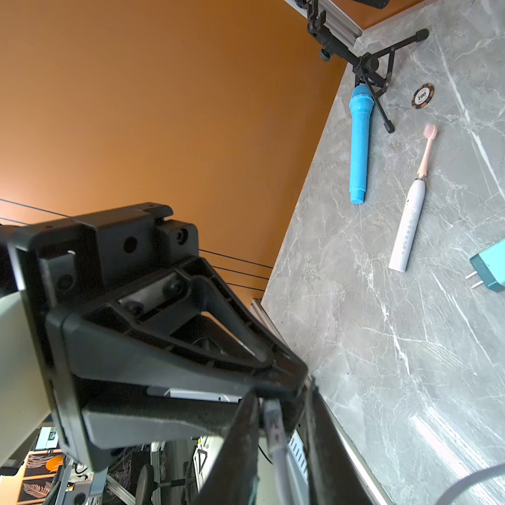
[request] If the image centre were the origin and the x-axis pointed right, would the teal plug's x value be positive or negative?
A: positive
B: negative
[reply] A
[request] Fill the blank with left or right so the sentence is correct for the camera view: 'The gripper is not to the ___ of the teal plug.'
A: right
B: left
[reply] A
